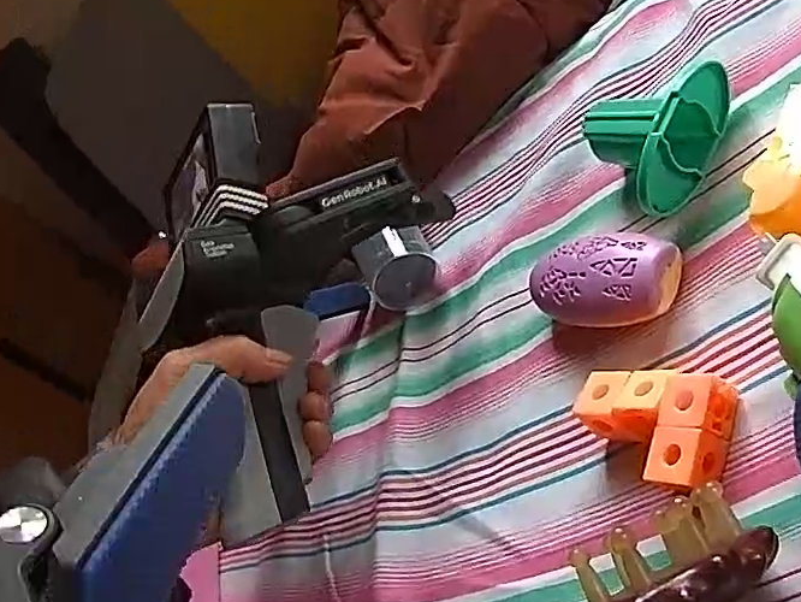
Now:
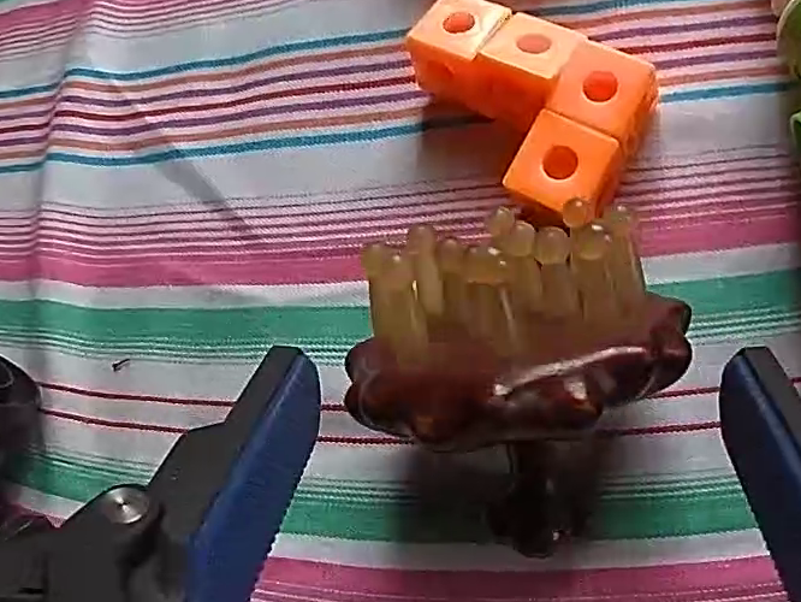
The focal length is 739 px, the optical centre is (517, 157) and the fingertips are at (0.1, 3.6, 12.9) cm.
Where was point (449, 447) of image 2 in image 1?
out of view
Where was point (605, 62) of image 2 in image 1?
[685, 384]
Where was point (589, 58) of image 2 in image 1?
[676, 384]
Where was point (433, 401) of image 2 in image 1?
out of view
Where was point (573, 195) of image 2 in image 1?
[680, 473]
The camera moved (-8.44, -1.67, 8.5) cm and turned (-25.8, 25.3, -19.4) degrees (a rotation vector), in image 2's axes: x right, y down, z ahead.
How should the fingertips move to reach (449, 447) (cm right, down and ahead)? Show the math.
Match in image 1: out of view, so can't triangulate
Depth ≈ 12.7 cm
Right of the camera ≈ -1.2 cm
Down from the camera ≈ 5.3 cm
From the fingertips = (right, down, depth) − fingertips = (-1.2, 5.3, 12.7) − (0.1, 3.6, 12.9) = (-1.3, 1.7, -0.2) cm
Is that point where the fingertips would close? maybe
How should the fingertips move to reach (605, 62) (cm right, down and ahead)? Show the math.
Match in image 1: (685, 384)
Lens distortion: small
Without the rotation = (685, 384) rotated by (25.8, -25.3, 19.4) degrees = (327, 31)
Disparity in x = 327 − 605 = -278 px
Pixels from centre = 327 − 517 = -190 px
Depth = (focal length × move right − pixels from centre × move ahead) / disparity = (739 × (-8.44) − (-190) × 8.5) / (-278) = (-6237.16 − (-1615)) / (-278) = -4622.16 / (-278) = 16.6 cm
Right of the camera = (x − centre x) × depth / focal length = (605 − 517) × 16.6 / 739 = 2.0 cm
Down from the camera = (y − centre y) × depth / focal length = (62 − 157) × 16.6 / 739 = -2.1 cm
From the fingertips = (right, down, depth) − fingertips = (2.0, -2.1, 16.6) − (0.1, 3.6, 12.9) = (1.9, -5.7, 3.7) cm
Is that point where the fingertips would close? no
